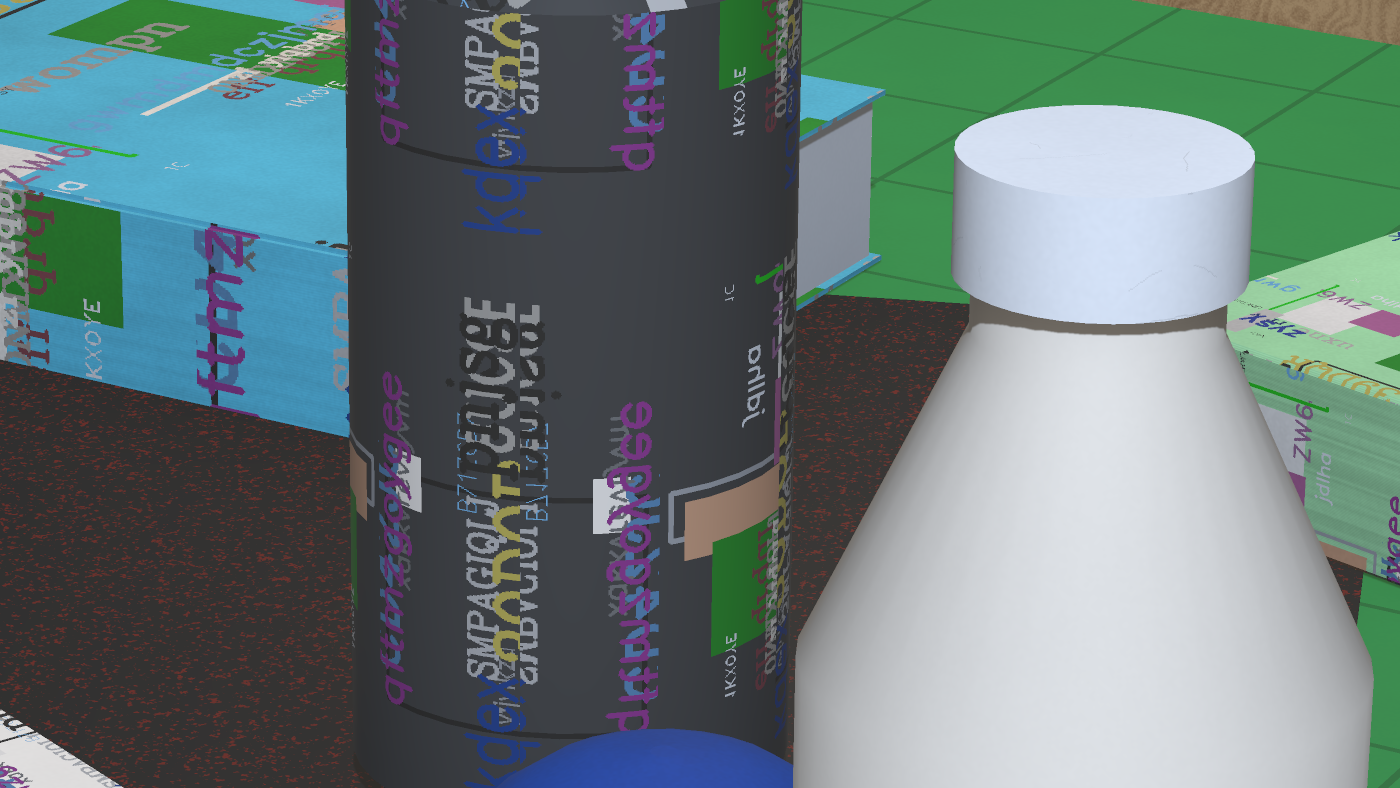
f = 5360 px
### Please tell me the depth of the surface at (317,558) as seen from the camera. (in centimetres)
90.5 cm

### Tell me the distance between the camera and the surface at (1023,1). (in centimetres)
122.2 cm

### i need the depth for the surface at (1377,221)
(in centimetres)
107.9 cm

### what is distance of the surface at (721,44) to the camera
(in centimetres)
75.8 cm

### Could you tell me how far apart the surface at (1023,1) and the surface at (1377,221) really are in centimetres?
16.5 cm

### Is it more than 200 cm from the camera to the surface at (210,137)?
no

